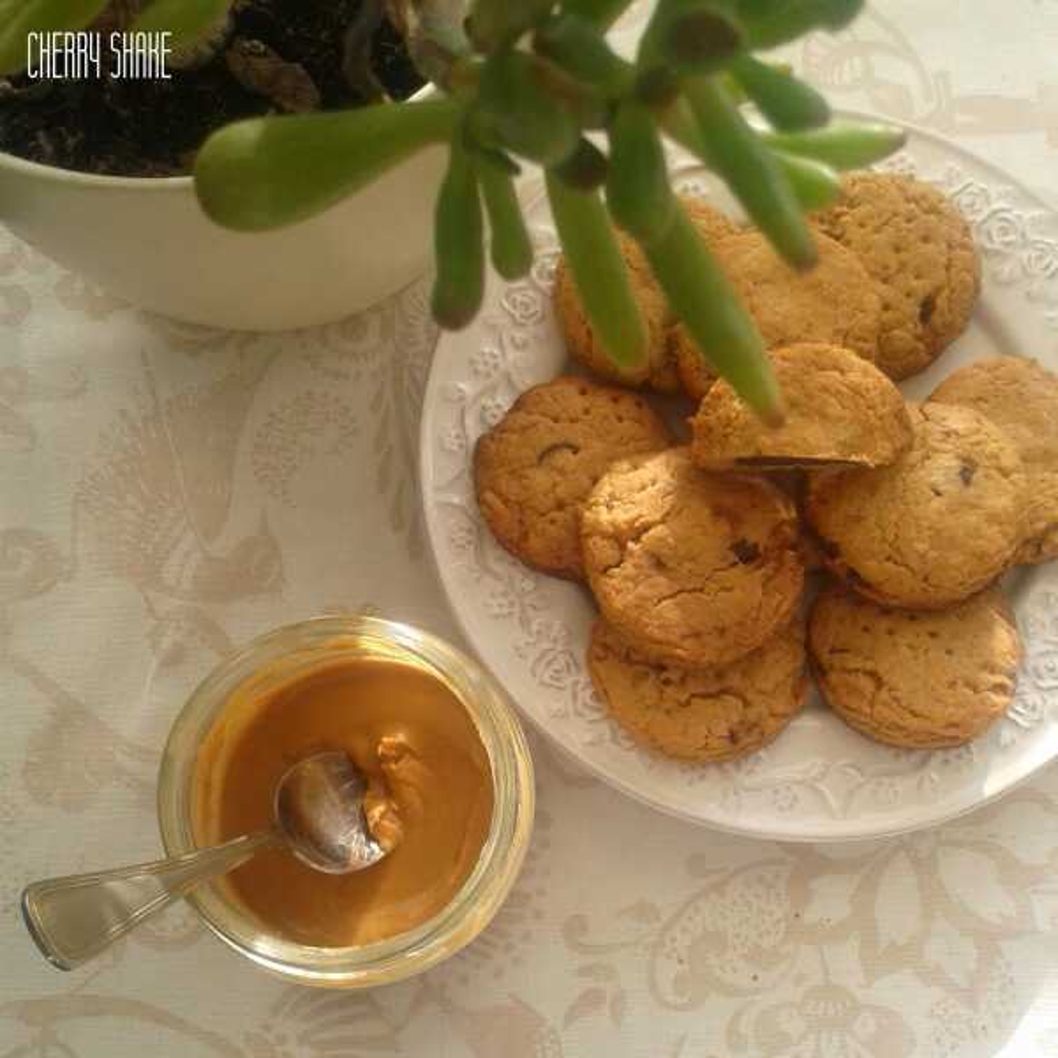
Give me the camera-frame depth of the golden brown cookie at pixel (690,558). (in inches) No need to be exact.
19 in.
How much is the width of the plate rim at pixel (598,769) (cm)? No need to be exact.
20 cm.
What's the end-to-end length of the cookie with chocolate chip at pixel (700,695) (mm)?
56 mm.
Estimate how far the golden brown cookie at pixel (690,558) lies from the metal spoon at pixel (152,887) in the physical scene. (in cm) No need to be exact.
17 cm.
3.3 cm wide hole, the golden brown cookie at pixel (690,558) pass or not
No.
